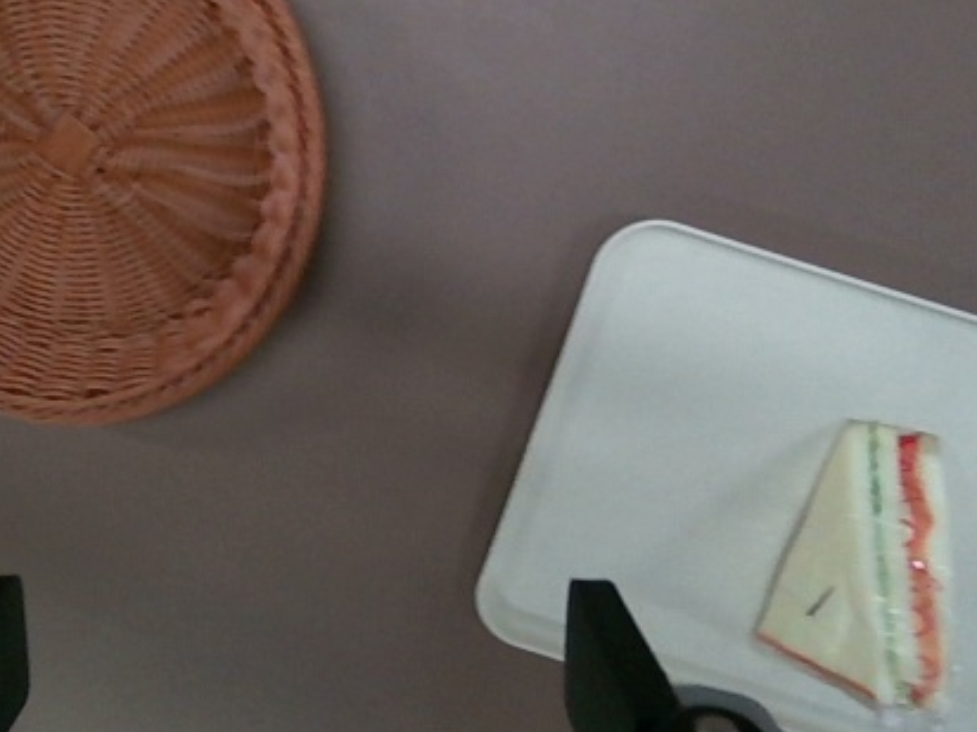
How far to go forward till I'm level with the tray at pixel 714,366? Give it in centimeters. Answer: approx. 34 cm
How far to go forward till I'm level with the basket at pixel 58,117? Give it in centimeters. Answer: approx. 36 cm
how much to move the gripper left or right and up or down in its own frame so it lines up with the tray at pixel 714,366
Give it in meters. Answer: 0.20 m to the right, 0.04 m down
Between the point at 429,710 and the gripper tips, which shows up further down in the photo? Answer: the point at 429,710
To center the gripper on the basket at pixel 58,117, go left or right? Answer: left
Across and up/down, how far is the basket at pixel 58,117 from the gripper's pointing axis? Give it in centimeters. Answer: 16 cm to the left, 9 cm up
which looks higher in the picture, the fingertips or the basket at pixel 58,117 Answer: the basket at pixel 58,117
